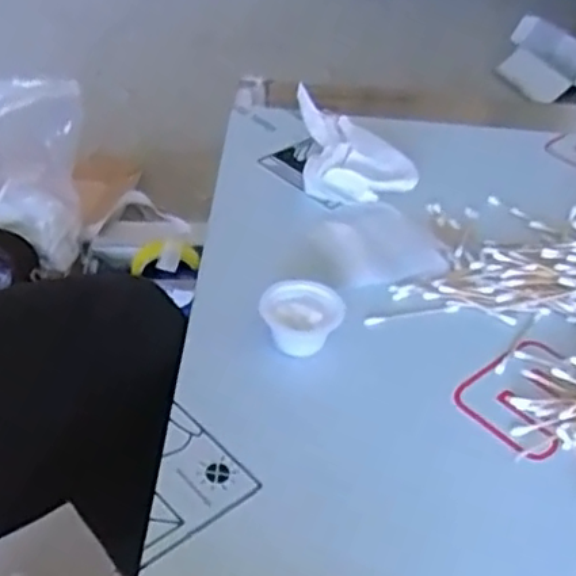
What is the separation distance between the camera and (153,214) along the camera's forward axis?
1305mm

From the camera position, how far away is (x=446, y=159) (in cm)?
78.6

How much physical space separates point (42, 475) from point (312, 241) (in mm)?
281

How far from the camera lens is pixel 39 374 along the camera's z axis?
0.61m

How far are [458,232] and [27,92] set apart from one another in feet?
2.04

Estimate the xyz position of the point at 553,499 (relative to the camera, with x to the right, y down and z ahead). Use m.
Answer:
(0.149, 0.119, 0.459)

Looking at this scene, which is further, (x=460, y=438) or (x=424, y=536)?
(x=460, y=438)

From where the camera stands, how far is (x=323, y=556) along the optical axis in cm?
44.0

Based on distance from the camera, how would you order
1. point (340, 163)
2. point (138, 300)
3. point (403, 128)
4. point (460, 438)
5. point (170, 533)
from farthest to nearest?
point (403, 128) → point (340, 163) → point (138, 300) → point (460, 438) → point (170, 533)

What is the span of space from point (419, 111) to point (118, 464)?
44.8cm

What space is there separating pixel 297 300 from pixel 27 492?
27.8cm

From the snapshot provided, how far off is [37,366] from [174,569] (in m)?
0.25

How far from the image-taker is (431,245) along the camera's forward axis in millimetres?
622

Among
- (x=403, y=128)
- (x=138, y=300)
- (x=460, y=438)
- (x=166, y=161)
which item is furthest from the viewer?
(x=166, y=161)

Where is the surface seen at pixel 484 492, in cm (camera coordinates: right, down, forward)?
(11.3, 11.8, 46.8)

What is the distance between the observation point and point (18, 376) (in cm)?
60.9

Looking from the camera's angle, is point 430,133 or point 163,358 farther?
point 430,133

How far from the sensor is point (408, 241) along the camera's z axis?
2.060ft

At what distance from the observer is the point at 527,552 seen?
0.43 m

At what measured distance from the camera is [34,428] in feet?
2.03

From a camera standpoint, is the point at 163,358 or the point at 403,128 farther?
the point at 403,128

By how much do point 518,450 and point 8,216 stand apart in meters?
0.84

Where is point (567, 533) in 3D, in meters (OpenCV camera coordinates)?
(0.151, 0.133, 0.442)
